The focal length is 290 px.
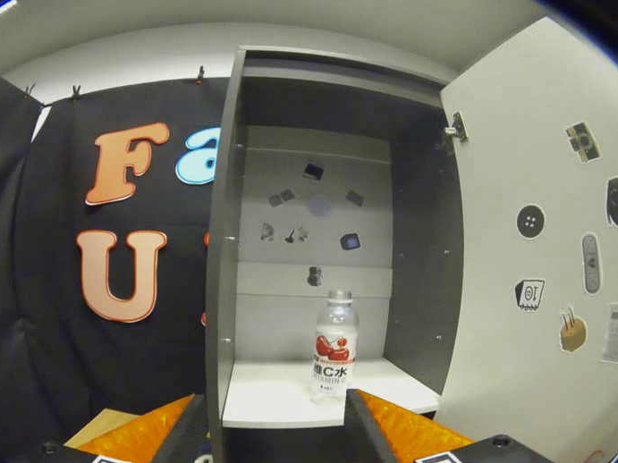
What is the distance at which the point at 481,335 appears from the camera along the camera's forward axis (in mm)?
325

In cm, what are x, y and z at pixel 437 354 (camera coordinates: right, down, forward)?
(24.0, 23.8, 43.3)

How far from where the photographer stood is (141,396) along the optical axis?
2.250 ft

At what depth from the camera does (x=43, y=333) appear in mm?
614

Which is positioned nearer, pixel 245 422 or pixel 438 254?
pixel 245 422

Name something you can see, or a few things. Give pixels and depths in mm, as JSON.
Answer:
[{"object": "open cabinet", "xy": [224, 238], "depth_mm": 362}, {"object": "bottle", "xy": [334, 347], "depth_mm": 391}]

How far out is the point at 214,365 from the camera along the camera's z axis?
0.999 ft

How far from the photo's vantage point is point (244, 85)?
1.468 feet

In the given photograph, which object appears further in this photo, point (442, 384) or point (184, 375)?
point (184, 375)

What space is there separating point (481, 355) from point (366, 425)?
31.9 centimetres

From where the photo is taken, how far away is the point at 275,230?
667 millimetres

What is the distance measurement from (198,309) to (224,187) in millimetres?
597

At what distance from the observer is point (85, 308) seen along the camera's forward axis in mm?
709

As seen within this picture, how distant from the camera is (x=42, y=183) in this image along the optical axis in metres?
0.723

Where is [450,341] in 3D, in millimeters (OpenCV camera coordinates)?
(245, 198, 406)

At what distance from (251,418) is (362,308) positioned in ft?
1.377

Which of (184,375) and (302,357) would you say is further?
(184,375)

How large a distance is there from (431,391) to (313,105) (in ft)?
2.209
